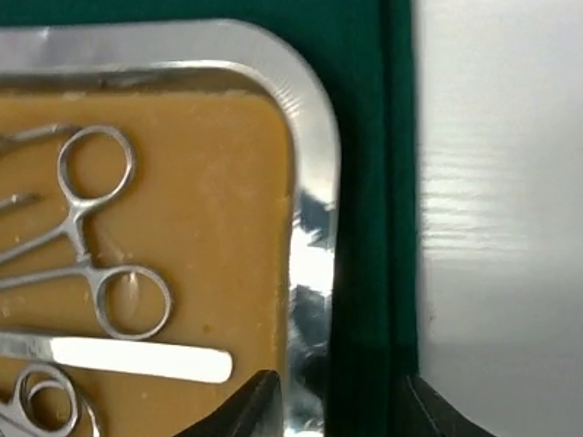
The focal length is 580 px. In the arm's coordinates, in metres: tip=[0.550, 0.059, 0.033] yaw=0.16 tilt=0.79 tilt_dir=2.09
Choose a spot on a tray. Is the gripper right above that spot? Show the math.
Tray: at (221, 56)
Going straight down, the gripper lands at: (345, 361)
Offset right in the picture ≈ -0.032 m
Offset up in the picture ≈ 0.083 m
Picture right, in the arm's axes = (cos(yaw), sin(yaw)) = (cos(0.16), sin(0.16)) = (0.987, 0.159)
Picture up, in the arm's axes = (-sin(yaw), cos(yaw)) = (-0.159, 0.987)
Move = offset right * picture right + offset up * picture up = -0.032 * (0.987, 0.159) + 0.083 * (-0.159, 0.987) = (-0.045, 0.077) m
New position = tip + move = (0.550, 0.059) + (-0.045, 0.077) = (0.505, 0.136) m
Length of the move = sqrt((-0.045)^2 + 0.077^2) = 0.089 m
Lined up (within 0.02 m)? 0.089 >= 0.02, so no
